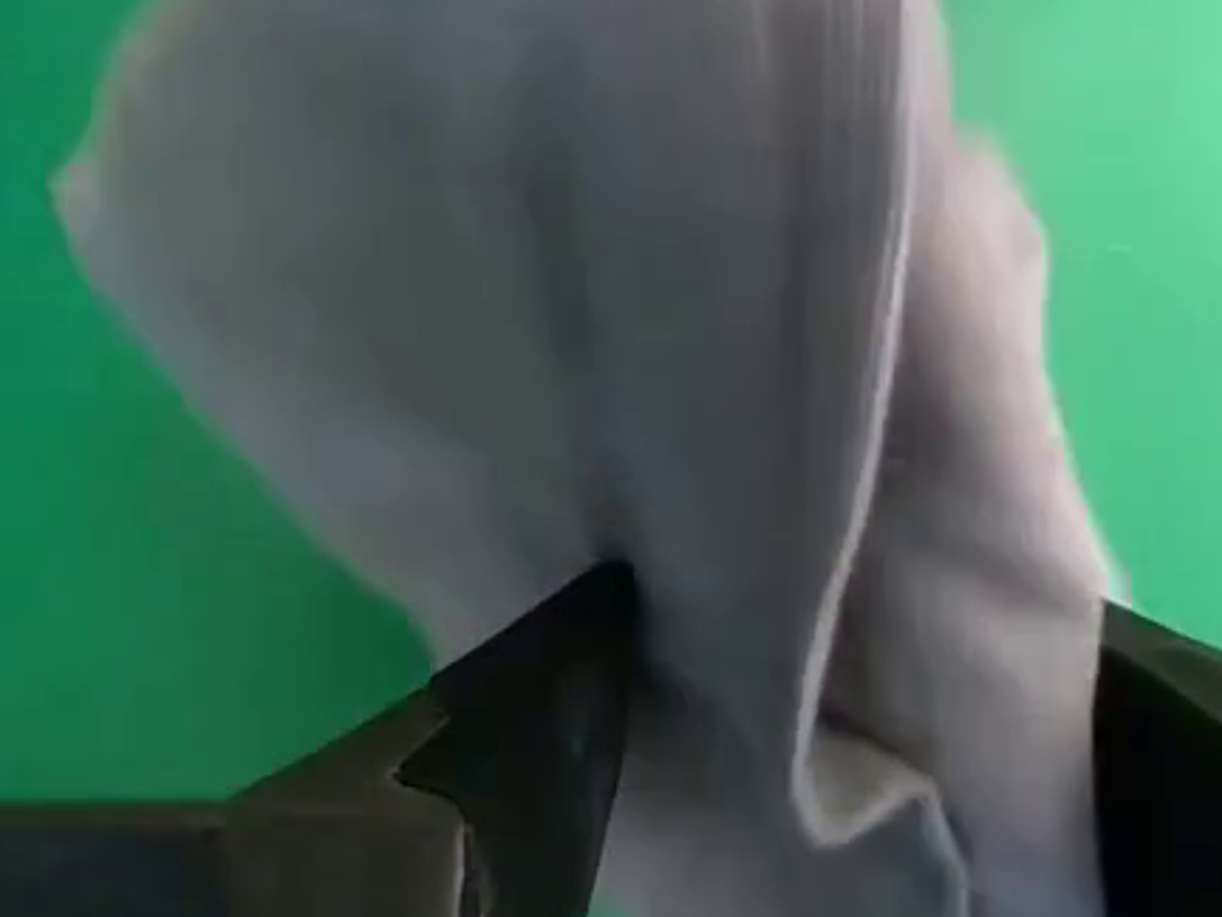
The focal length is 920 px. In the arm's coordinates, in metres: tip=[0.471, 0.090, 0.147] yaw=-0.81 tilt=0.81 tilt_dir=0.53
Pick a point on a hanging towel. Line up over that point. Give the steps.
Hanging towel: at (666, 275)
Going straight down, the gripper lands at: (824, 609)
Offset right in the image ≈ -0.024 m
Offset up in the image ≈ 0.024 m
Image right, in the arm's axes = (cos(yaw), sin(yaw)) = (cos(-0.81), sin(-0.81)) = (0.689, -0.724)
Image up, in the arm's axes = (-sin(yaw), cos(yaw)) = (0.724, 0.689)
Move = offset right × image right + offset up × image up = -0.024 × (0.689, -0.724) + 0.024 × (0.724, 0.689) = (0.001, 0.034) m
New position = tip + move = (0.471, 0.090) + (0.001, 0.034) = (0.472, 0.124) m
Distance to move = √(0.001² + 0.034²) = 0.034 m
Already lined up (within 0.02 m)? 0.034 ≥ 0.02, so no
